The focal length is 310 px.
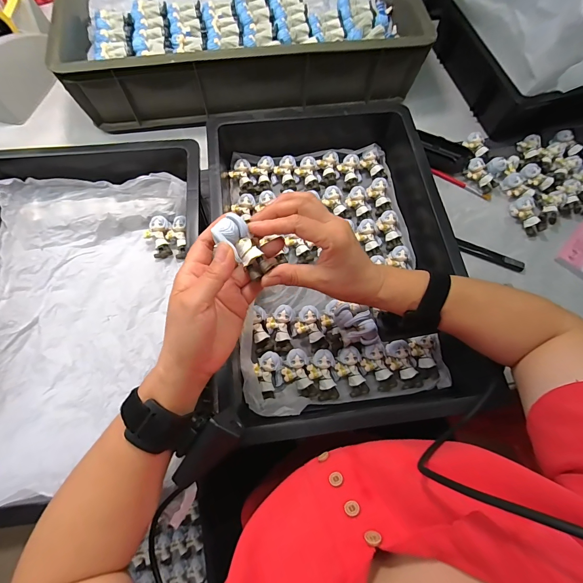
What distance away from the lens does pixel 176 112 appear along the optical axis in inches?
21.11

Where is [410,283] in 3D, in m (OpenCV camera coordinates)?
(0.117, -0.008, 0.308)

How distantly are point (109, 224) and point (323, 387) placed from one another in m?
0.378

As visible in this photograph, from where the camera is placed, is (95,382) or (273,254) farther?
(95,382)

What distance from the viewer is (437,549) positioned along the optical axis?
0.636 feet

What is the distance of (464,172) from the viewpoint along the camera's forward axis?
51.0 cm

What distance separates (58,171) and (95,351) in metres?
0.257

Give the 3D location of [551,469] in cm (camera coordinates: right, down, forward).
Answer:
(18.7, 12.8, 22.4)

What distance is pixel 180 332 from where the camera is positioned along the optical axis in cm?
23.5

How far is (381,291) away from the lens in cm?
30.2

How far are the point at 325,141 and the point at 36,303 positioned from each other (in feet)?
1.616

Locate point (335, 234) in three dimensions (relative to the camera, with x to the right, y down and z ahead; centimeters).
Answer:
(3.8, -5.0, 26.9)

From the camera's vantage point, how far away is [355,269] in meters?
0.285

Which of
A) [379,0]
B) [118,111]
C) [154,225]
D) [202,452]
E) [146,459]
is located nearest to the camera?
[146,459]

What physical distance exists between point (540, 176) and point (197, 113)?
0.561 m

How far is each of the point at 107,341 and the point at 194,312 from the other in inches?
9.65

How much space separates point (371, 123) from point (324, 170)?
10.7cm

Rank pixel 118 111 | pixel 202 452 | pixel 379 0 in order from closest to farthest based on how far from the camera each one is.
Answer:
pixel 202 452
pixel 118 111
pixel 379 0

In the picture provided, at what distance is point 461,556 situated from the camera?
0.605 feet

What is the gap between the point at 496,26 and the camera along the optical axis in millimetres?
455

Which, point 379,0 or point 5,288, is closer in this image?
point 5,288

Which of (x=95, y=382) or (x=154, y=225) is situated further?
(x=154, y=225)

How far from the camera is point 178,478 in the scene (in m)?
0.265
